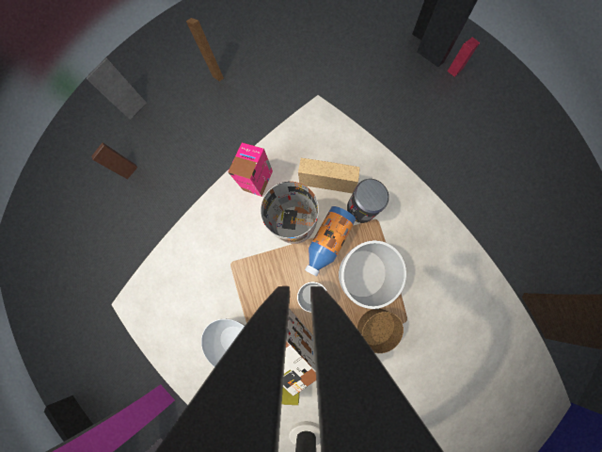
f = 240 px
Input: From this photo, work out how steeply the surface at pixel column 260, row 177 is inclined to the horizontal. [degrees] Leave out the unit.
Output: 90
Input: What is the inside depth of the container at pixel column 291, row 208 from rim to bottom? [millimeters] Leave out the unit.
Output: 150
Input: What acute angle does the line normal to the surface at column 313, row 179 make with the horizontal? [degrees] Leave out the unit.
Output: 1
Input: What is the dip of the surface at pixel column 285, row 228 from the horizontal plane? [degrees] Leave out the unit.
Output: 0
